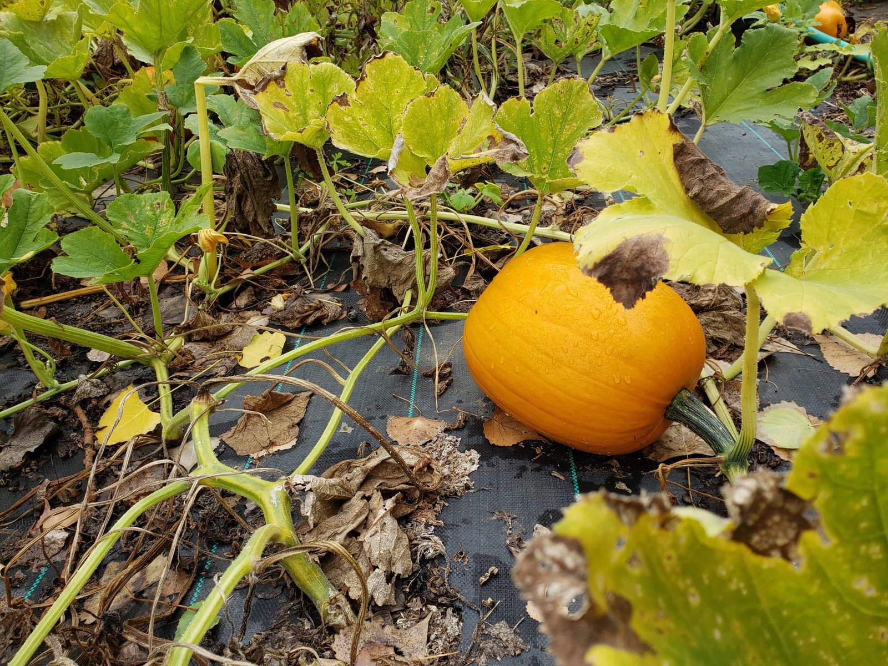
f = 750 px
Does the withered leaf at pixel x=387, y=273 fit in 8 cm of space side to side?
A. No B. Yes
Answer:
A
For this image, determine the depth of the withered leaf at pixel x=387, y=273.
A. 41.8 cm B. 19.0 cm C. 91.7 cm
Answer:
C
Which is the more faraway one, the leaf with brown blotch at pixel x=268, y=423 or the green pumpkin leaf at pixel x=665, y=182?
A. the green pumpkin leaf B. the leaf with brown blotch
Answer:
B
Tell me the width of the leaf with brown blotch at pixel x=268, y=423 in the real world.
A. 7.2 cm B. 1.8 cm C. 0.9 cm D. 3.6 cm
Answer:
A
